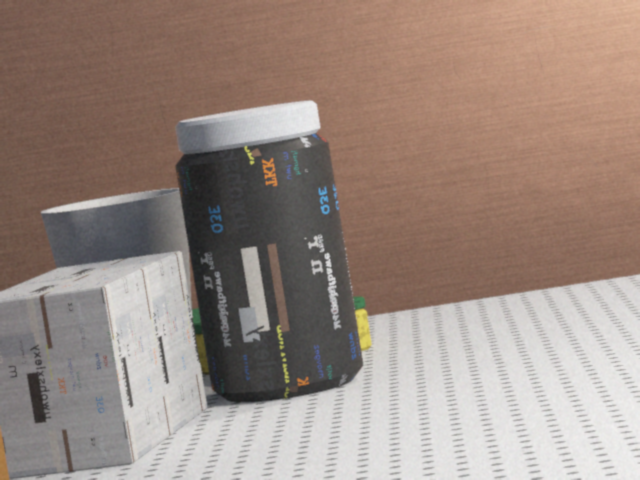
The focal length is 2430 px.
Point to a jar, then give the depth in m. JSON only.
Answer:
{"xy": [267, 253], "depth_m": 1.112}

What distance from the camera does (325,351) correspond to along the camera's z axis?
3.680 feet

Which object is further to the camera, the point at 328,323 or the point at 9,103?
the point at 9,103

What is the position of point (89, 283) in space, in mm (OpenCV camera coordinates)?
(-98, 18, 1028)

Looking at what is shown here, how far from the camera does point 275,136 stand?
3.651 feet

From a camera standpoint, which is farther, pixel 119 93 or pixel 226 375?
pixel 119 93

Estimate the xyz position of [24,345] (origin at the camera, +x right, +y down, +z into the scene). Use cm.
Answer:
(-12.3, 4.4, 101.1)

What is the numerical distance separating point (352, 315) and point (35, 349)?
187 mm

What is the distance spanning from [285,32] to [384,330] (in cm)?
40.5

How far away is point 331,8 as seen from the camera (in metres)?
1.666

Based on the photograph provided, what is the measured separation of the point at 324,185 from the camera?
1.128 meters

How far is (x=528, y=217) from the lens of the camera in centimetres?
167.5

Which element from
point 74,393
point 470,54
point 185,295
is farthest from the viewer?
point 470,54

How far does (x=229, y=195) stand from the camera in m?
1.112

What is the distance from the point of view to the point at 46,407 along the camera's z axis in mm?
1012

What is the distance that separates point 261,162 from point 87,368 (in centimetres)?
15.2

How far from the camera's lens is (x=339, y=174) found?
5.499ft

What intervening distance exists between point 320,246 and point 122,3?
1.930ft
